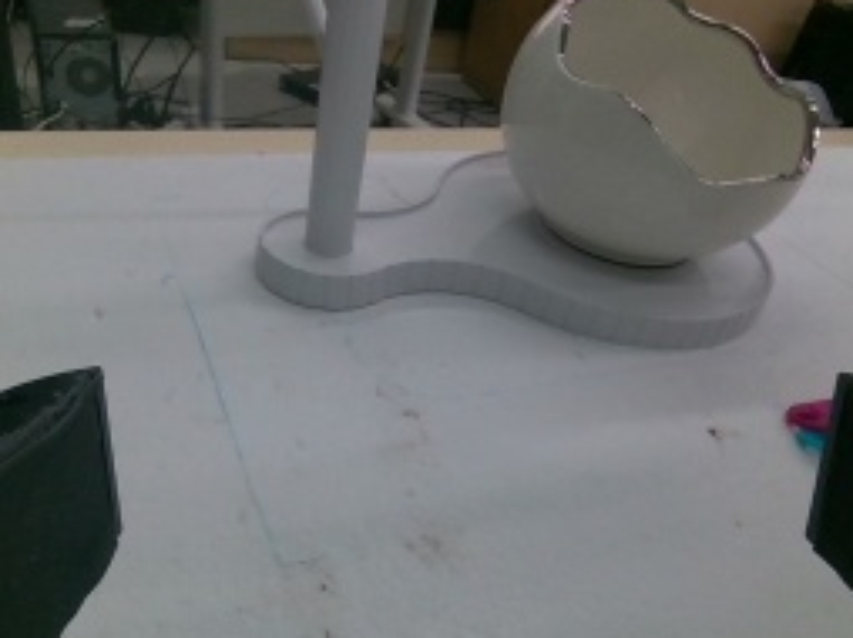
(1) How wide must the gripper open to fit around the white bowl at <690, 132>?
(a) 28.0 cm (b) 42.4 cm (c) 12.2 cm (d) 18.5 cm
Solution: c
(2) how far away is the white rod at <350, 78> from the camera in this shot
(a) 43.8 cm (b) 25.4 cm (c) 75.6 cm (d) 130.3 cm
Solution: b
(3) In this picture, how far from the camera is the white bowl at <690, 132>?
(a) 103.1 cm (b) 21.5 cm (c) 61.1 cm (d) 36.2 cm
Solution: d
